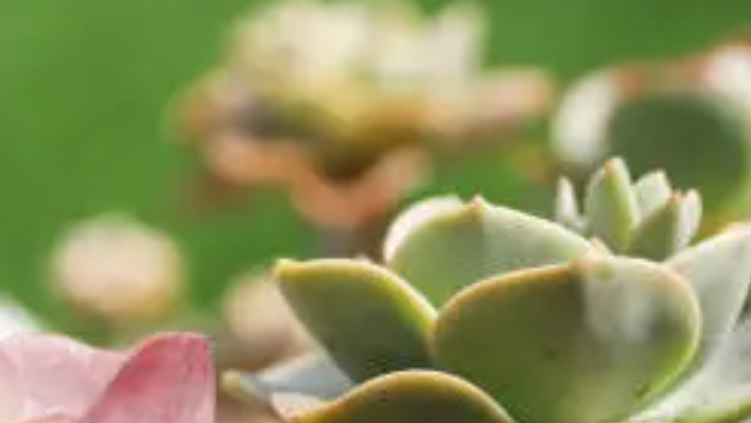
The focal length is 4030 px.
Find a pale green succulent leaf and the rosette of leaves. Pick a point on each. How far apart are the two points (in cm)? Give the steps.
Pale green succulent leaf: at (570, 342), depth: about 52.0 cm
Rosette of leaves: at (551, 345), depth: about 52.0 cm
Gap across the image: about 0.2 cm
Depth gap = 52.0 - 52.0 = 0.0 cm
Total distance = sqrt(gap across the image^2 + depth gap^2) = sqrt(0.2^2 + 0.0^2) = 0.2 cm
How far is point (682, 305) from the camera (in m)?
0.515
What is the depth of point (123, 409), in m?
0.474
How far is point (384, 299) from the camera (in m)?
0.535
